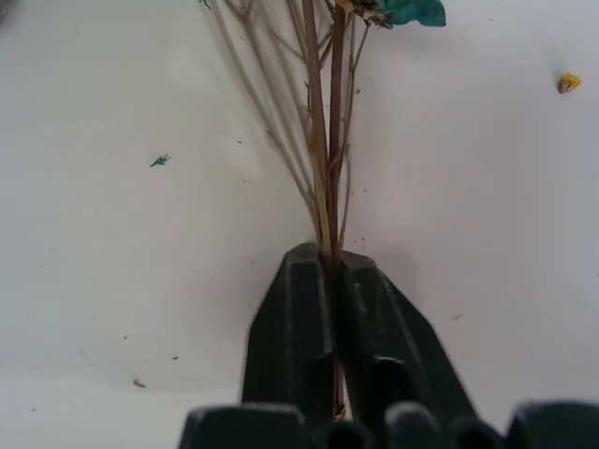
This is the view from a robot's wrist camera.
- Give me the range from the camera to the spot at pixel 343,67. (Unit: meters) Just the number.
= 0.108
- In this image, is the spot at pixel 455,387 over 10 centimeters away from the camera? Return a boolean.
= False
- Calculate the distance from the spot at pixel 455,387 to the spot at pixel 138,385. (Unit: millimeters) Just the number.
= 92
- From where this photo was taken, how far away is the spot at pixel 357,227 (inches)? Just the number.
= 4.4
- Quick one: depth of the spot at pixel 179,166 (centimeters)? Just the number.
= 11.3
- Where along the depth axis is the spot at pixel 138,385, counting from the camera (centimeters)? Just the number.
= 11.2
